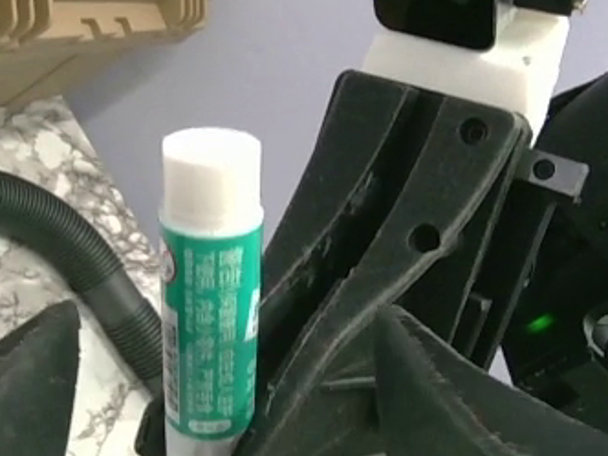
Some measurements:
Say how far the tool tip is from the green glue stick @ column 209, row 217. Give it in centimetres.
3 cm
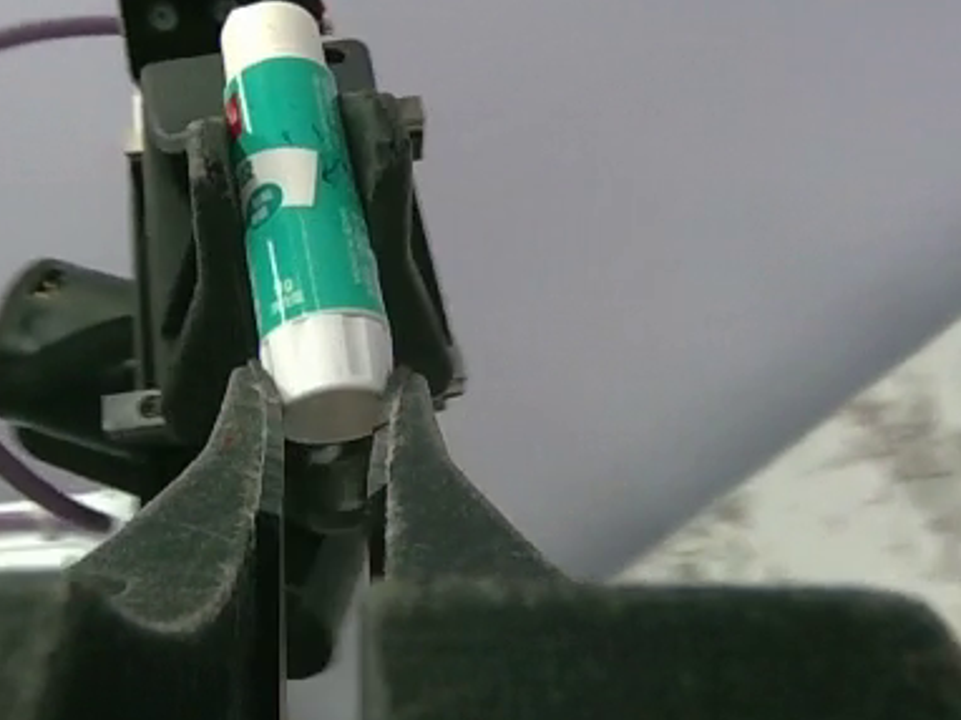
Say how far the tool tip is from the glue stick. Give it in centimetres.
2 cm
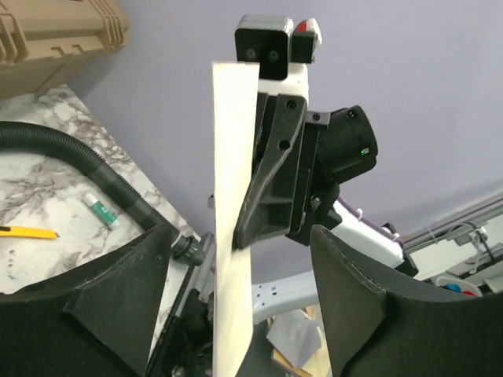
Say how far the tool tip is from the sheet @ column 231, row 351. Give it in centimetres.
9 cm
